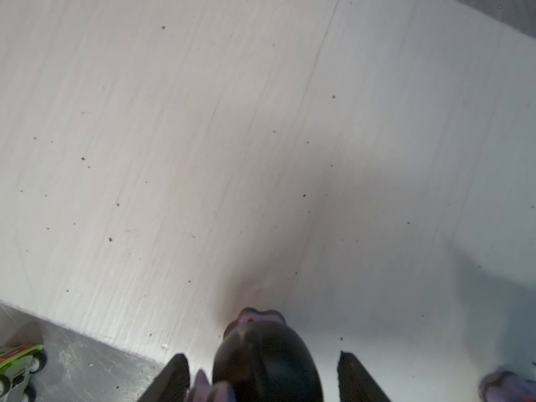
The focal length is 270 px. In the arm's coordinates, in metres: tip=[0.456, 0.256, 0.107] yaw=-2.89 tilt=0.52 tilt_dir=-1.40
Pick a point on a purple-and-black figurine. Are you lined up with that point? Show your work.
Purple-and-black figurine: at (267, 391)
Spot straight below the gripper: (260, 367)
Gap right in the image: about 0.001 m
Gap up in the image: about 0.006 m (as if seen from straight overhead; perspective puts the point's pixel below the landing spot)
Image right, in the arm's axes = (cos(yaw), sin(yaw)) = (cos(-2.89), sin(-2.89)) = (-0.969, -0.249)
Image up, in the arm's axes = (-sin(yaw), cos(yaw)) = (0.249, -0.969)
Move = gap right * image right + gap up * image up = 0.001 * (-0.969, -0.249) + 0.006 * (0.249, -0.969) = (0.001, -0.006) m
New position = tip + move = (0.456, 0.256) + (0.001, -0.006) = (0.457, 0.250) m
Length of the move = sqrt(0.001^2 + (-0.006)^2) = 0.006 m
Lined up (within 0.02 m)? 0.006 < 0.02, so yes
